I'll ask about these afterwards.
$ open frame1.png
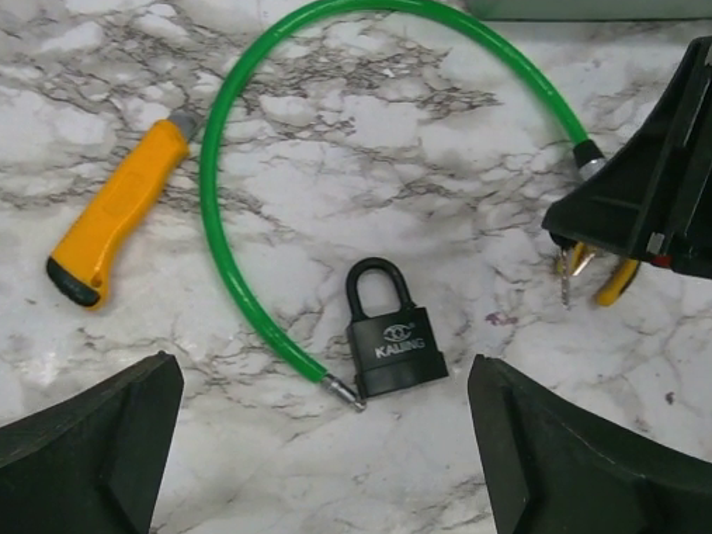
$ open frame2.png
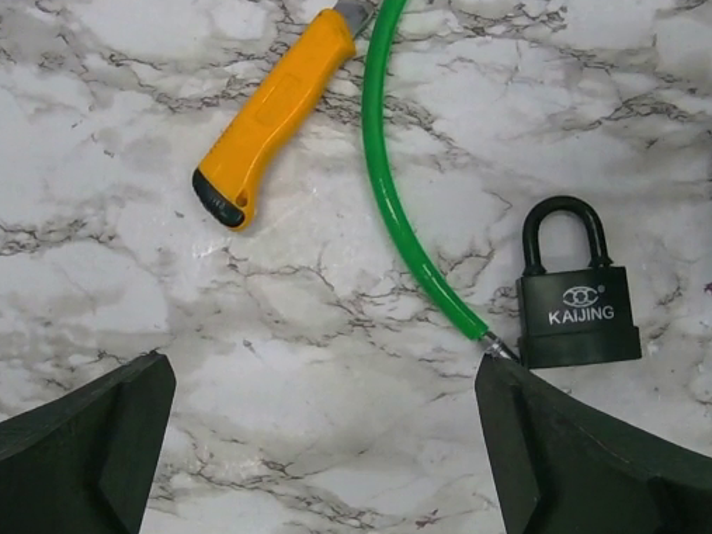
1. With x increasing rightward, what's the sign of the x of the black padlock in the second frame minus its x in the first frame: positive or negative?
Positive.
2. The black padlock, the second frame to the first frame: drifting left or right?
Left.
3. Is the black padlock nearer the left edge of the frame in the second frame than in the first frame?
No.
